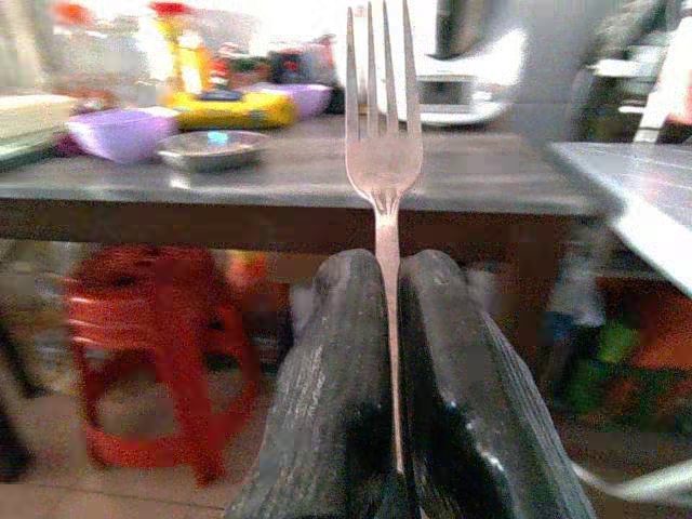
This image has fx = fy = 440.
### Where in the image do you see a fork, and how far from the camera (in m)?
382,152, 0.122 meters

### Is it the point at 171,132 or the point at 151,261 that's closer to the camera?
point at 171,132

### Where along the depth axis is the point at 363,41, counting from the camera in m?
0.130

